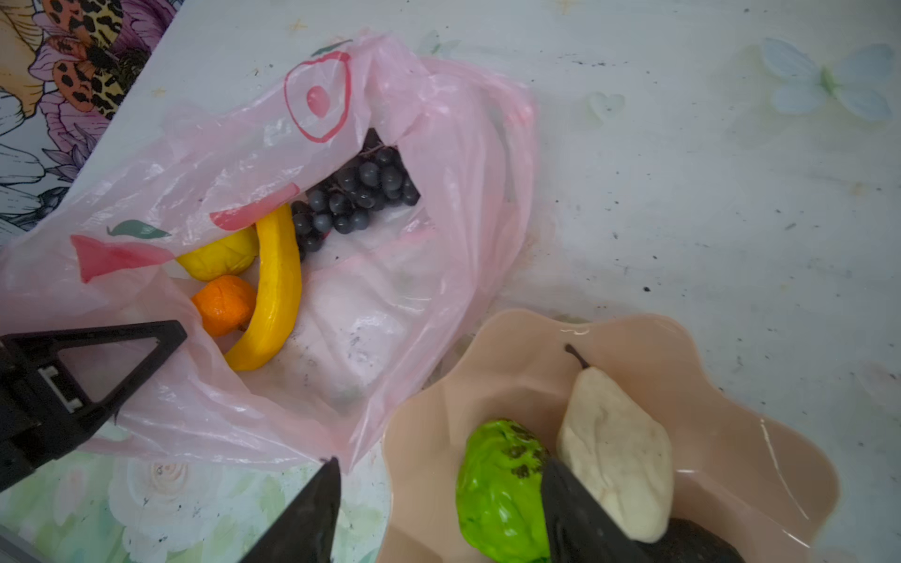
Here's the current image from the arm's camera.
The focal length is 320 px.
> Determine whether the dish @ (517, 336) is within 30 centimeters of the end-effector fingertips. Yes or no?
yes
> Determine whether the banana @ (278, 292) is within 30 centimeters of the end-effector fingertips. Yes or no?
yes
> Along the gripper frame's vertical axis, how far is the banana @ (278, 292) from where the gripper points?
down: 2.8 centimeters
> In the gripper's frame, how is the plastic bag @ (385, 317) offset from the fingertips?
left: 4.8 centimeters, then down: 5.7 centimeters, then forward: 18.9 centimeters
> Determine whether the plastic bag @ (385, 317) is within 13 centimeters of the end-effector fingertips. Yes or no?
no
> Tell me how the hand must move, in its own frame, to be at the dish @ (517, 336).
right: 5.4 centimeters, then down: 3.1 centimeters, then forward: 11.9 centimeters
